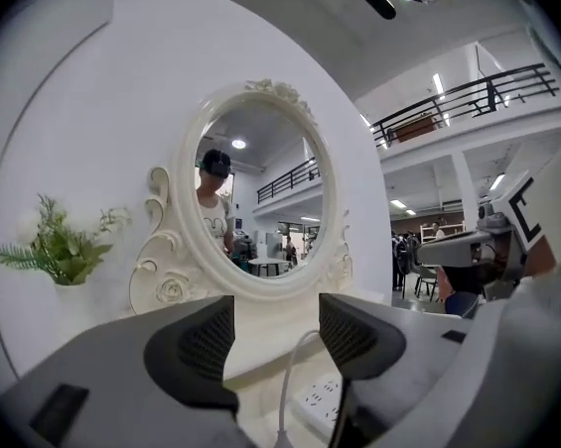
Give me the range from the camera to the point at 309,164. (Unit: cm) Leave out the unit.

54.8

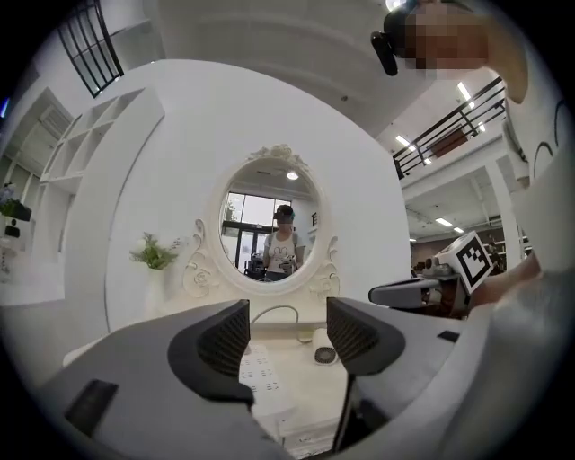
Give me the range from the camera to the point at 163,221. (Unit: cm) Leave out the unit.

46.6

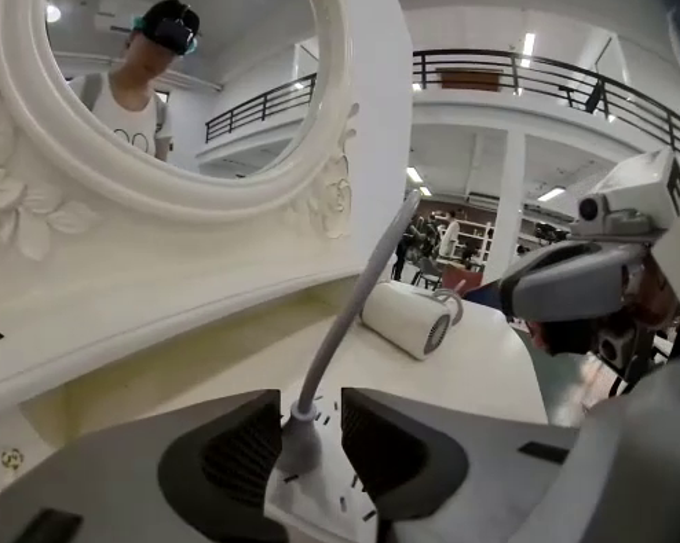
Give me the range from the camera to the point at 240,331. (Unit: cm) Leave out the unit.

23.4

